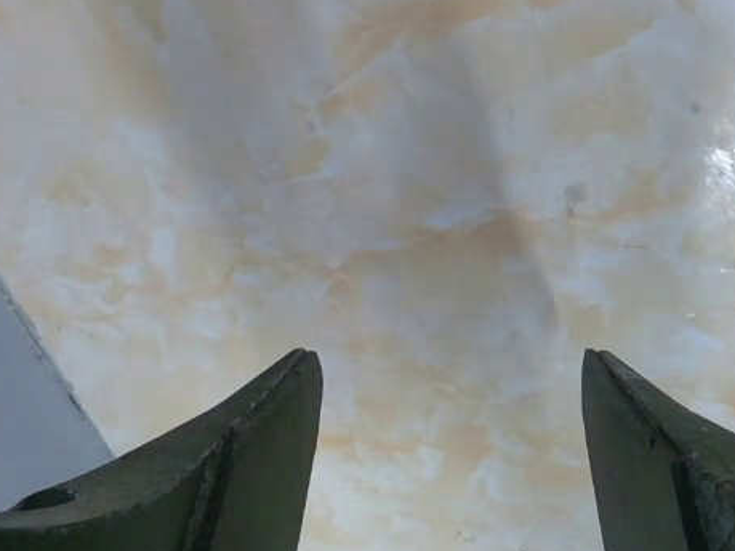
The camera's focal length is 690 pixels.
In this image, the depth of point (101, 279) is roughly 198 mm.
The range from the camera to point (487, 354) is 173 mm.
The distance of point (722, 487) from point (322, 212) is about 115 mm.
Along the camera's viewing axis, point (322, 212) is 168 mm out.
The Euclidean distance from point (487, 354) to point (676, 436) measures 84 mm.
